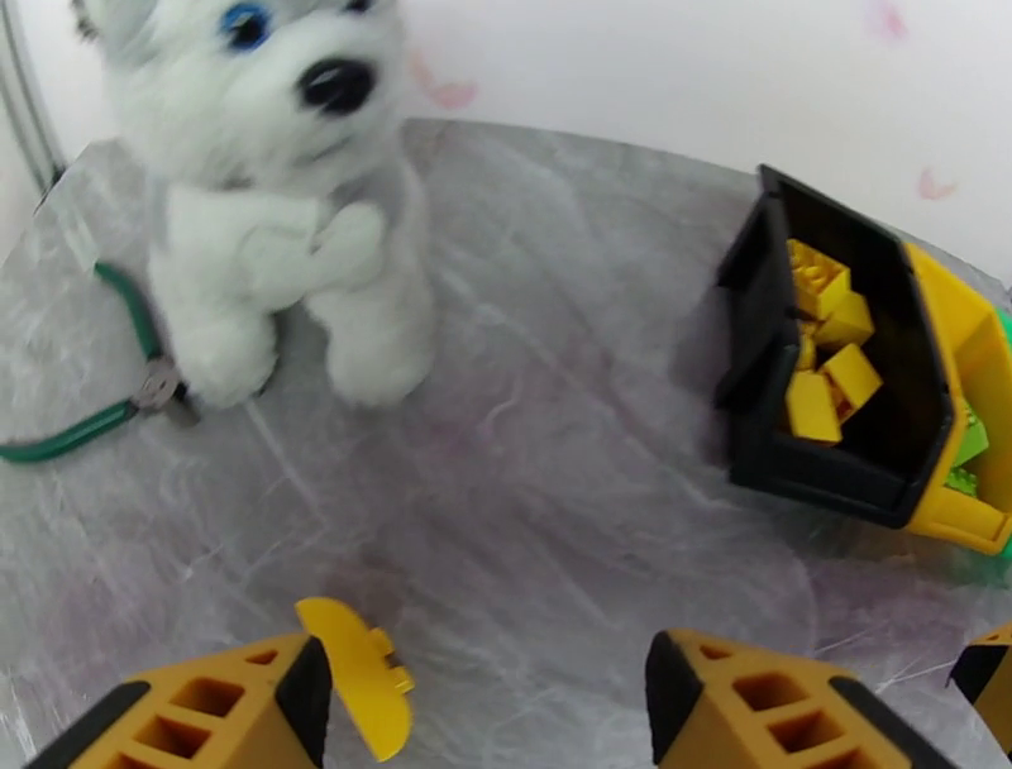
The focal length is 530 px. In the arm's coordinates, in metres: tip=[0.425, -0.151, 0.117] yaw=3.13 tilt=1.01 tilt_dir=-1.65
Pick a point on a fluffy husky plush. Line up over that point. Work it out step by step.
Fluffy husky plush: at (254, 108)
Spot straight below the gripper: (463, 666)
Offset right in the image ≈ -0.067 m
Offset up in the image ≈ 0.112 m
Image right, in the arm's axes = (cos(yaw), sin(yaw)) = (cos(3.13), sin(3.13)) = (-1.000, 0.012)
Image up, in the arm's axes = (-sin(yaw), cos(yaw)) = (-0.012, -1.000)
Move = offset right * image right + offset up * image up = -0.067 * (-1.000, 0.012) + 0.112 * (-0.012, -1.000) = (0.066, -0.113) m
New position = tip + move = (0.425, -0.151) + (0.066, -0.113) = (0.491, -0.264) m
Length of the move = sqrt(0.066^2 + (-0.113)^2) = 0.131 m
Lined up to begin with (within 0.02 m)? 0.131 >= 0.02, so no
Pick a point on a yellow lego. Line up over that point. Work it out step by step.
Yellow lego: at (851, 377)
Spot straight below the gripper: (463, 666)
Offset right in the image ≈ 0.208 m
Offset up in the image ≈ 0.128 m
Image right, in the arm's axes = (cos(yaw), sin(yaw)) = (cos(3.13), sin(3.13)) = (-1.000, 0.012)
Image up, in the arm's axes = (-sin(yaw), cos(yaw)) = (-0.012, -1.000)
Move = offset right * image right + offset up * image up = 0.208 * (-1.000, 0.012) + 0.128 * (-0.012, -1.000) = (-0.210, -0.126) m
New position = tip + move = (0.425, -0.151) + (-0.210, -0.126) = (0.215, -0.277) m
Length of the move = sqrt((-0.210)^2 + (-0.126)^2) = 0.245 m
Lined up to begin with (within 0.02 m)? 0.245 >= 0.02, so no
